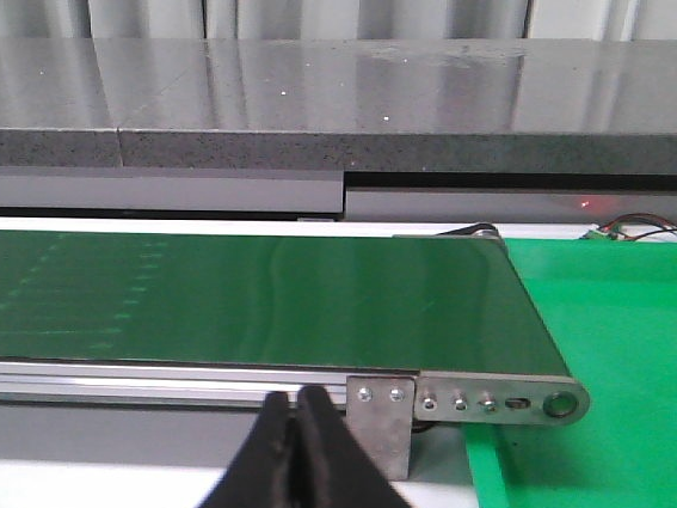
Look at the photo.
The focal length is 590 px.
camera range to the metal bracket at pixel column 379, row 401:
297 mm.
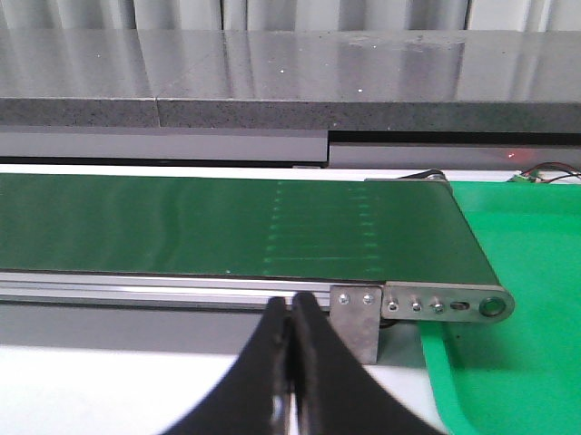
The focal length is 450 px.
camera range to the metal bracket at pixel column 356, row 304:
298 mm.
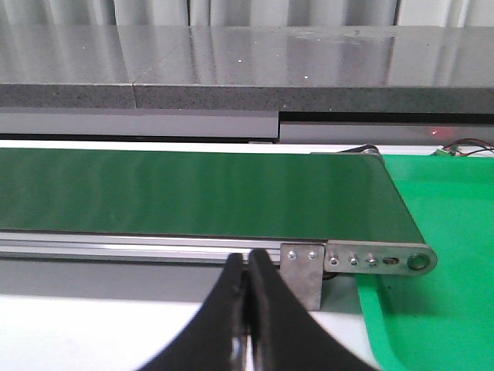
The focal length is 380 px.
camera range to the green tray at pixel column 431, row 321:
308 mm.
